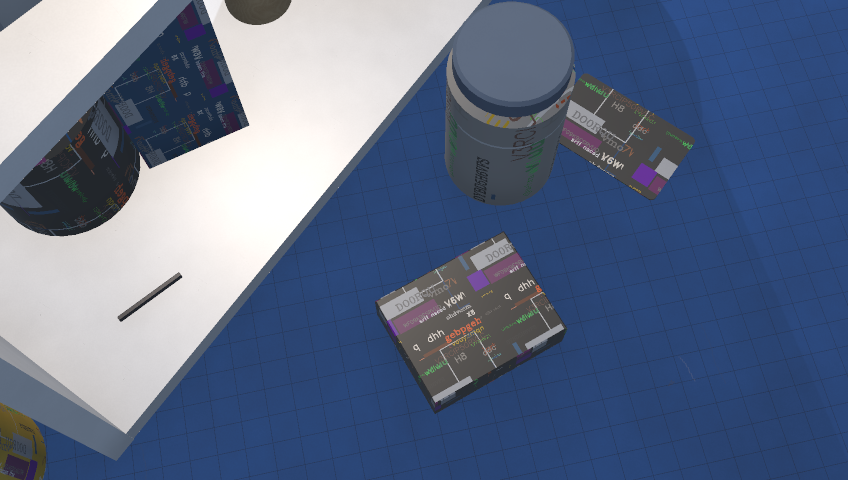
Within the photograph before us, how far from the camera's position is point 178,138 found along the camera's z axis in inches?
23.43

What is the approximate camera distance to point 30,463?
1.752 feet

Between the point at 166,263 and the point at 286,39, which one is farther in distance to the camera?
the point at 286,39

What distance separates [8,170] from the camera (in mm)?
329

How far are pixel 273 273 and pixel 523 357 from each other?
162 millimetres

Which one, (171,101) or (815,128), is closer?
(171,101)

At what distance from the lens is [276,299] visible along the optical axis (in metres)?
0.595

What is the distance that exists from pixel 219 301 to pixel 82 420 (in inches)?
4.54

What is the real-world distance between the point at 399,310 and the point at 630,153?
0.187 m

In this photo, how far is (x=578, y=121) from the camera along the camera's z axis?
25.06 inches

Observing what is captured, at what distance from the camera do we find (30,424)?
55.1 cm

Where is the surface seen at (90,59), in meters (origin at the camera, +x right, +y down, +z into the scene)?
(-0.115, -0.062, 0.338)

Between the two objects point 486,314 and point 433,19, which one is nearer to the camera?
point 486,314

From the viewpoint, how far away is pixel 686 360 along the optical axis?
0.579 metres

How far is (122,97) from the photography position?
1.752 ft

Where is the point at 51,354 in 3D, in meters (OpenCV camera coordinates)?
(-0.217, 0.067, 0.568)

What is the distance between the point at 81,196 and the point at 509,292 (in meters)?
0.250

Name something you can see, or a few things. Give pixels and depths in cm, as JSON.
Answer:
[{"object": "box", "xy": [470, 321], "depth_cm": 55.9}, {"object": "card", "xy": [622, 137], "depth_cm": 63.2}]
